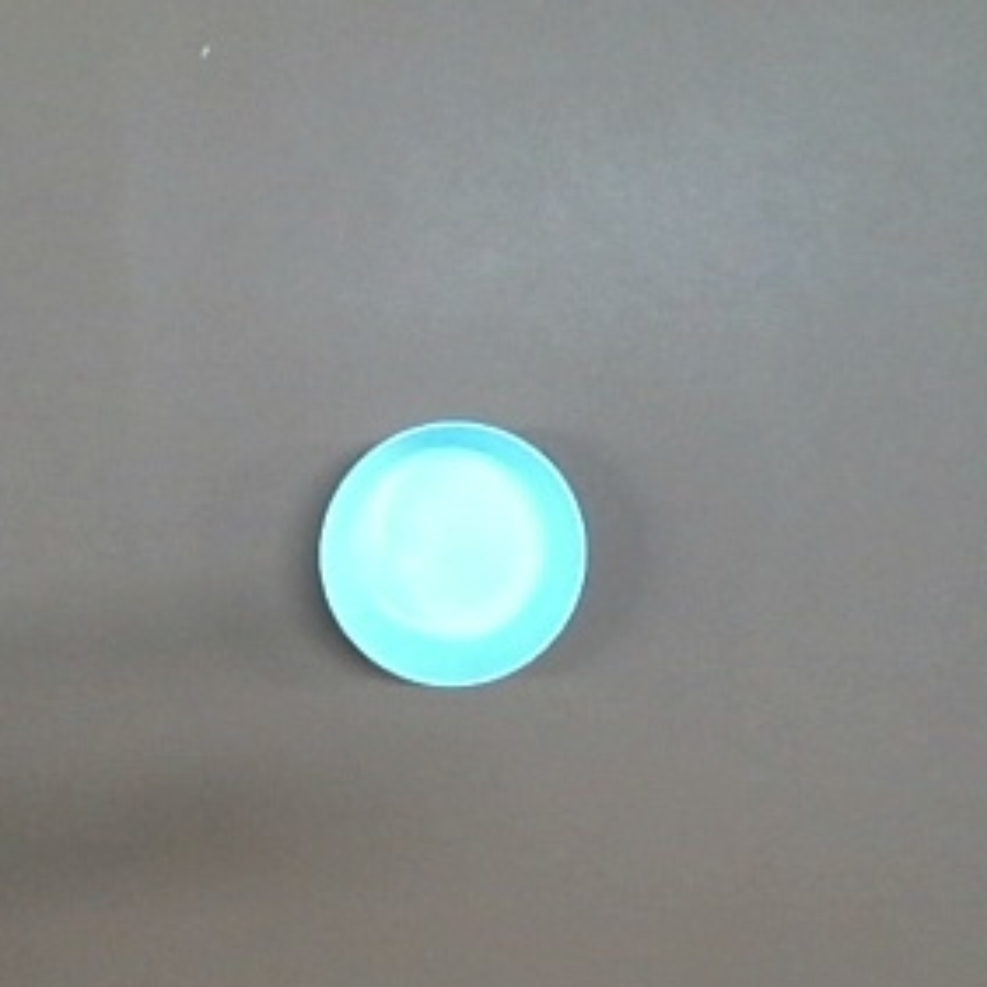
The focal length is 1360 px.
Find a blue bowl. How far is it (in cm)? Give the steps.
Pixel: (456, 526)
Endpoints: (360, 647), (548, 459)
Size in the image = sqrt((548 - 360)**2 + (647 - 459)**2) = 266 px
Real size ~ 12.2 cm
Depth = focal length * real size / size in the image = 1360 * 12.2 / 266 = 62.4 cm
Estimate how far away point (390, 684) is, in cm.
66.2
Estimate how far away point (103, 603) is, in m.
0.656
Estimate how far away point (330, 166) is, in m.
0.615
